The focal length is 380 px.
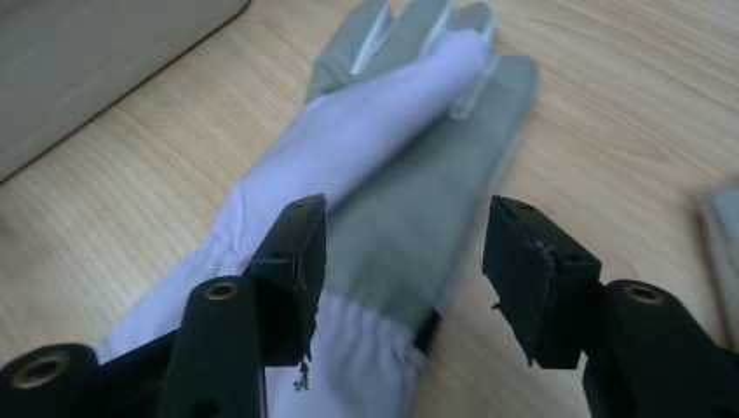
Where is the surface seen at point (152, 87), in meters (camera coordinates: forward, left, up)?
(0.231, 0.133, 0.074)

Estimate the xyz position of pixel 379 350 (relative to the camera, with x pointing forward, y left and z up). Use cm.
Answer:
(13.2, -0.4, -5.0)

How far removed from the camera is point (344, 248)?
0.14m

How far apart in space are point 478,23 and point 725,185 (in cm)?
14.3

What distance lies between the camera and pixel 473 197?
0.534 feet

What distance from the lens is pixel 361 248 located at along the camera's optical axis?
0.14 meters

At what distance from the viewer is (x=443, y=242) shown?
0.15 meters

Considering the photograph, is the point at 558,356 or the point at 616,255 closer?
the point at 558,356

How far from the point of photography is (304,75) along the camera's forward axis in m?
0.23

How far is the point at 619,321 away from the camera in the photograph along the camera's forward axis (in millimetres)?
61

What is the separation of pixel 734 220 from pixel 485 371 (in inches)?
4.62

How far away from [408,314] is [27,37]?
211 mm

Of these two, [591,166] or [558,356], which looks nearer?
[558,356]

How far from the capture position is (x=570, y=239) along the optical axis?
0.255 feet

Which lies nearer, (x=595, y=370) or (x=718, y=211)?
(x=595, y=370)

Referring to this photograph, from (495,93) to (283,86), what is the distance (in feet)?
0.40

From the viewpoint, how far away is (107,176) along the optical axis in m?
0.21

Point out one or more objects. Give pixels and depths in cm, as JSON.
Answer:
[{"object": "glove", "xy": [384, 201], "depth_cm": 15.6}]
